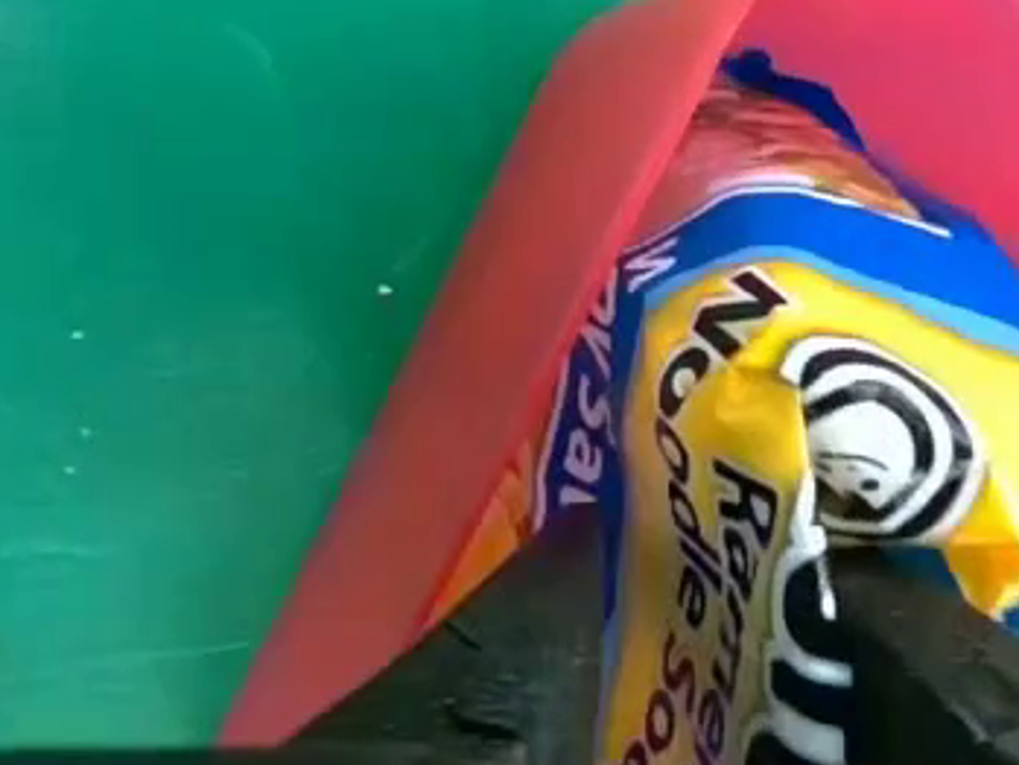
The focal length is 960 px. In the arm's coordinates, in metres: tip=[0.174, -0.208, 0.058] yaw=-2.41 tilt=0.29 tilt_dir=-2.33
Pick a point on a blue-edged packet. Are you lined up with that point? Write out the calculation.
Blue-edged packet: at (915, 456)
Going straight down, the gripper lands at: (570, 379)
Error right in the image ≈ 0.010 m
Error up in the image ≈ 0.020 m, ignoring height (the point only appears below the landing spot because of the viewpoint)
Image right, in the arm's axes = (cos(yaw), sin(yaw)) = (cos(-2.41), sin(-2.41)) = (-0.744, -0.668)
Image up, in the arm's axes = (-sin(yaw), cos(yaw)) = (0.668, -0.744)
Move = error right × image right + error up × image up = 0.010 × (-0.744, -0.668) + 0.020 × (0.668, -0.744) = (0.006, -0.022) m
New position = tip + move = (0.174, -0.208) + (0.006, -0.022) = (0.180, -0.230) m
Length of the move = √(0.006² + (-0.022)²) = 0.023 m
Lined up (within 0.02 m)? 0.023 ≥ 0.02, so no
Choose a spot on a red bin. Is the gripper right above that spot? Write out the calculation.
Red bin: at (471, 310)
Going straight down, the gripper lands at: (570, 379)
Error right in the image ≈ -0.019 m
Error up in the image ≈ 0.020 m
Image right, in the arm's axes = (cos(yaw), sin(yaw)) = (cos(-2.41), sin(-2.41)) = (-0.744, -0.668)
Image up, in the arm's axes = (-sin(yaw), cos(yaw)) = (0.668, -0.744)
Move = error right × image right + error up × image up = -0.019 × (-0.744, -0.668) + 0.020 × (0.668, -0.744) = (0.027, -0.002) m
New position = tip + move = (0.174, -0.208) + (0.027, -0.002) = (0.201, -0.210) m
Length of the move = √(0.027² + (-0.002)²) = 0.027 m
Lined up (within 0.02 m)? 0.027 ≥ 0.02, so no
